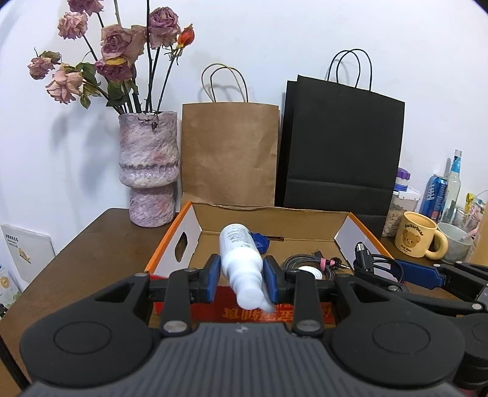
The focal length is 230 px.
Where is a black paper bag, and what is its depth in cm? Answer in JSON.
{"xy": [341, 134], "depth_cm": 39.6}
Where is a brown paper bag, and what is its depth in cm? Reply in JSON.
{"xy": [229, 141], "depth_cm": 44.9}
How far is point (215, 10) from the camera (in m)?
0.388
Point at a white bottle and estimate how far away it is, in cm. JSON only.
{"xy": [241, 259], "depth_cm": 13.2}
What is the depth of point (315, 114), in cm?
38.6
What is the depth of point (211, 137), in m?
0.453
